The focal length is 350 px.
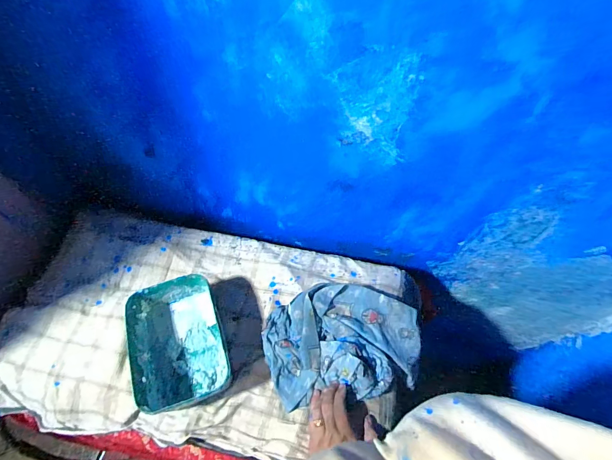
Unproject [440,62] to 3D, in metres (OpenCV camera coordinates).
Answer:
(0.156, -0.195, 0.404)

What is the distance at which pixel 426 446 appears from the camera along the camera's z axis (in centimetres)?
28.3

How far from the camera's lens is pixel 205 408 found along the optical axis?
1.872 ft

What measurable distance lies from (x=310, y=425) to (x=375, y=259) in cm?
37.8

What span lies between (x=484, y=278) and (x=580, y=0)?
564 millimetres

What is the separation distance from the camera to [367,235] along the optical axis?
2.486 ft

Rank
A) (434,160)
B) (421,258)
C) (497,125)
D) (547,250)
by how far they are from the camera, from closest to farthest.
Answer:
1. (497,125)
2. (434,160)
3. (547,250)
4. (421,258)

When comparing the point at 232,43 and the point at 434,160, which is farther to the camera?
the point at 434,160

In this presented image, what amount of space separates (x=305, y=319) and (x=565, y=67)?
1.600 ft

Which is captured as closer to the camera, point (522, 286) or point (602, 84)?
point (602, 84)

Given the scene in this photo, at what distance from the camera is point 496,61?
1.285ft

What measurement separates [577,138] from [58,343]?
2.932 ft

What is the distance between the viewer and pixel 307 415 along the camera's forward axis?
0.569 meters

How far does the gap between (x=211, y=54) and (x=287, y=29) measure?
0.118m

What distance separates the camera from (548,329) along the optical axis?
0.917 metres

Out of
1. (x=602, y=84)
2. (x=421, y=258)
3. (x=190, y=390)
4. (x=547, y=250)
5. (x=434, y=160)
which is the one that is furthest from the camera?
(x=421, y=258)

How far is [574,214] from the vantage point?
0.560 meters

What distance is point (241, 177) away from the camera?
690 millimetres

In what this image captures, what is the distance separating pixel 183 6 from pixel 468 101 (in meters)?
0.367

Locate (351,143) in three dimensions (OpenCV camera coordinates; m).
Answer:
(0.070, -0.133, 0.532)

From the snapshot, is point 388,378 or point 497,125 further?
point 388,378

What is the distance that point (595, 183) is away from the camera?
0.501 meters

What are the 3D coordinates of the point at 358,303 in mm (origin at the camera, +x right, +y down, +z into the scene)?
(96, 134, 637)
